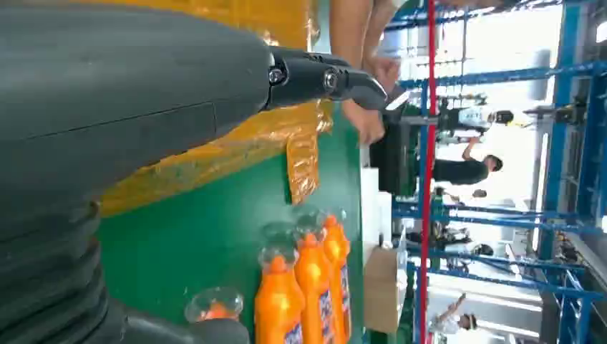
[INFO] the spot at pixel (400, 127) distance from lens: 97.0 cm.
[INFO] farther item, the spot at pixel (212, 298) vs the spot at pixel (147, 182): The spot at pixel (212, 298).
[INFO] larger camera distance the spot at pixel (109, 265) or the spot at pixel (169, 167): The spot at pixel (169, 167).
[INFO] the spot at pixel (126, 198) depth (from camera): 27.2 cm.
